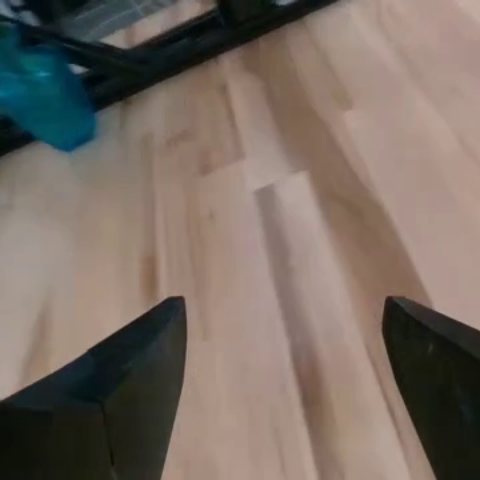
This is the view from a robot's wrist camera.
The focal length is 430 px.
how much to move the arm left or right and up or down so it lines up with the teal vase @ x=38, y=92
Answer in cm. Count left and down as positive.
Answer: [22.6, -4.4]
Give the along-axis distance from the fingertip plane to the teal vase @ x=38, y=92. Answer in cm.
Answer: 35.5
